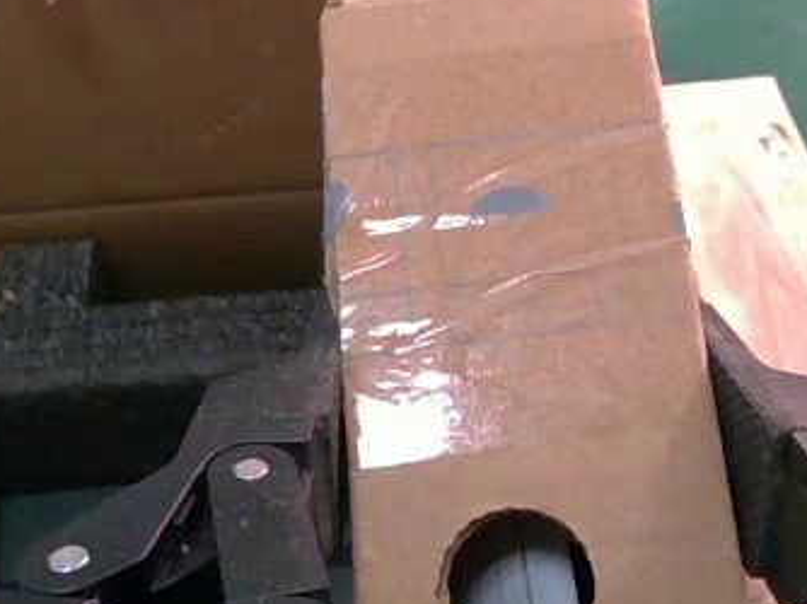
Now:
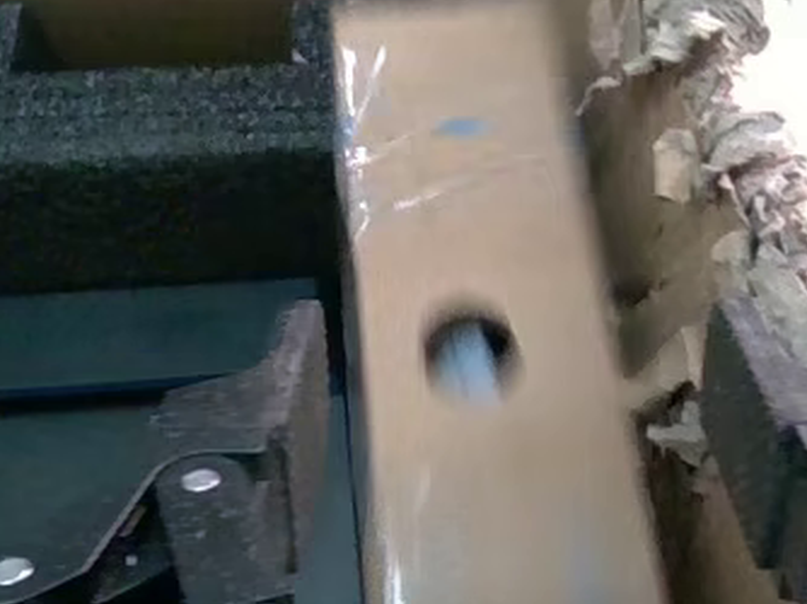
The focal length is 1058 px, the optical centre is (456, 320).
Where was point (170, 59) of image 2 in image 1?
[215, 275]
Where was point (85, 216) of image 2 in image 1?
[150, 423]
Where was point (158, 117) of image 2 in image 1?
[212, 339]
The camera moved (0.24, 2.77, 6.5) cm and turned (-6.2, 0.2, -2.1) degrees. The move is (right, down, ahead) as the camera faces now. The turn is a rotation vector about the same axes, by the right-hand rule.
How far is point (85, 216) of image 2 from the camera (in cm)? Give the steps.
Match in image 1: (150, 423)
Lens distortion: small
Corrected for the turn = (150, 423) rotated by (6.2, -0.2, 2.1) degrees = (146, 297)
Shift in y = 297 − 216 = 81 px
Pixels from centre = 297 − 320 = -23 px
Depth = (focal length × move down − pixels from centre × move ahead) / shift = (1058 × 2.77 − (-23) × 6.5) / 81 = (2930.66 − (-149.5)) / 81 = 3080.16 / 81 = 38.0 cm
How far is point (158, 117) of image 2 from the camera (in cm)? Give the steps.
Match in image 1: (212, 339)
Lens distortion: small
Corrected for the turn = (212, 339) rotated by (6.2, -0.2, 2.1) degrees = (209, 215)
Shift in y = 215 − 117 = 98 px
Pixels from centre = 215 − 320 = -105 px
Depth = (focal length × move down − pixels from centre × move ahead) / shift = (1058 × 2.77 − (-105) × 6.5) / 98 = (2930.66 − (-682.5)) / 98 = 3613.16 / 98 = 36.9 cm
